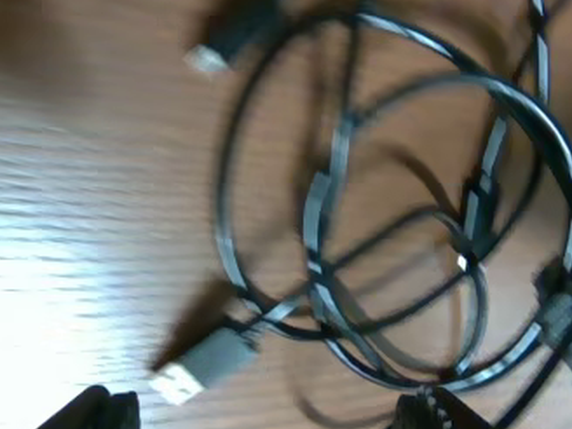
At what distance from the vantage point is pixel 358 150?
18.1 centimetres

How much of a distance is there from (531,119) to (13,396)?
18.7 cm

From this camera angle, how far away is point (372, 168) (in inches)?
7.36

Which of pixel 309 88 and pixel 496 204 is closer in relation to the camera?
pixel 309 88

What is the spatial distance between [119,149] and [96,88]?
16mm

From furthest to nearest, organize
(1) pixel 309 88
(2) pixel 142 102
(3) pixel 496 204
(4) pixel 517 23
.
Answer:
(3) pixel 496 204 > (4) pixel 517 23 > (1) pixel 309 88 > (2) pixel 142 102

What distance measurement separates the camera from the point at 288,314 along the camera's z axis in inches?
7.67

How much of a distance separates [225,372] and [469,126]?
119 mm

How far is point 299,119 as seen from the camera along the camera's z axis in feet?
0.545

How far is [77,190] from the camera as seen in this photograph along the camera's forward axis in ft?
0.469

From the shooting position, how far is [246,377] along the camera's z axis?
0.649 ft

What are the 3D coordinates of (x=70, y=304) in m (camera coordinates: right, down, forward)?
(-0.060, 0.025, 0.154)

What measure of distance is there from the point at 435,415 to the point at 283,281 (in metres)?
0.104

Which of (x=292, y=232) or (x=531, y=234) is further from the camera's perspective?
(x=531, y=234)

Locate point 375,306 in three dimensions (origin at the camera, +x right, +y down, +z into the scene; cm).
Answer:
(3.4, 3.5, 21.5)

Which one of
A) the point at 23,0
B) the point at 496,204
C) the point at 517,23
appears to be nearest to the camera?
the point at 23,0

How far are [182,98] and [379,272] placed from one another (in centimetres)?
10.1

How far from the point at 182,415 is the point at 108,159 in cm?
9.5

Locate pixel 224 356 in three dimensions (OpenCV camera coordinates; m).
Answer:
(-0.020, 0.045, 0.178)

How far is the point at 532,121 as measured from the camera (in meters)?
0.199

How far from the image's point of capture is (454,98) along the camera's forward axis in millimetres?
193

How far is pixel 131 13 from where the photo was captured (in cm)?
13.2

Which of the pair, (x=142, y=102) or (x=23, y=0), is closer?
(x=23, y=0)
